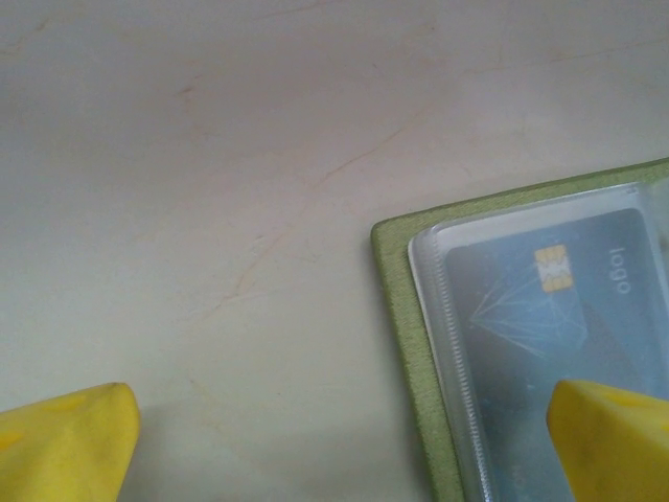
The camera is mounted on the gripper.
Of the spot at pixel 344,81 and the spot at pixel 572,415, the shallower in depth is the spot at pixel 572,415.
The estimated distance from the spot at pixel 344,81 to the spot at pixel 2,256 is 10 centimeters.
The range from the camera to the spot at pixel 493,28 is 12 centimeters.
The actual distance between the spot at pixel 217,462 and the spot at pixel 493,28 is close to 14 centimeters.
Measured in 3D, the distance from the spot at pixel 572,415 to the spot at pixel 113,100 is 14 centimeters.
